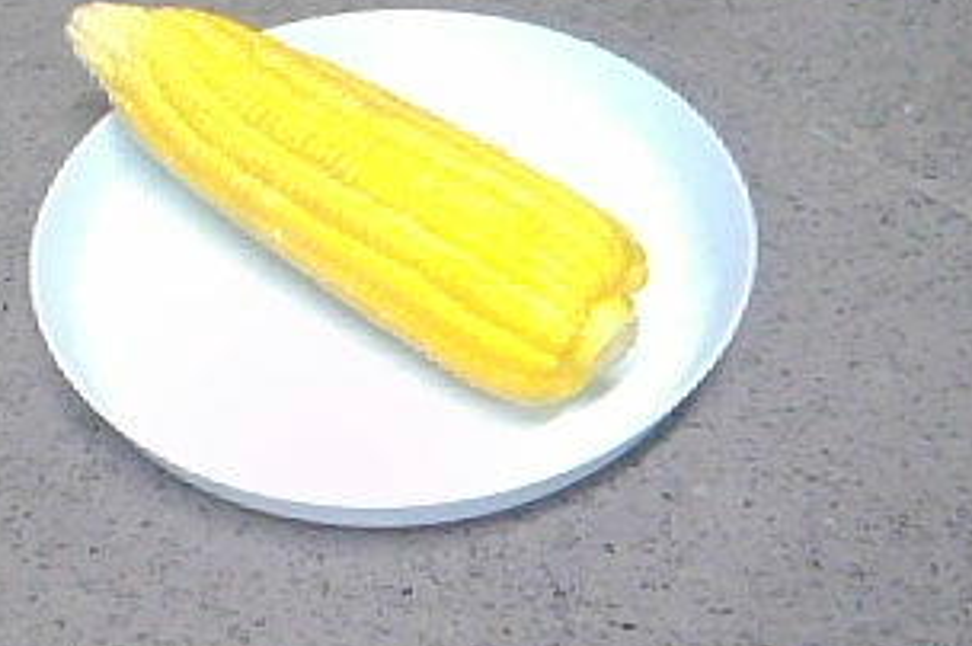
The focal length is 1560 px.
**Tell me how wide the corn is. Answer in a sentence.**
The width across the corn works out to 5 cm.

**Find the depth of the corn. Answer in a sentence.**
The estimated depth of the corn from the camera is 36 cm.

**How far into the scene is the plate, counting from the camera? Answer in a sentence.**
Relative to the camera, the plate sits at a depth of 40 cm.

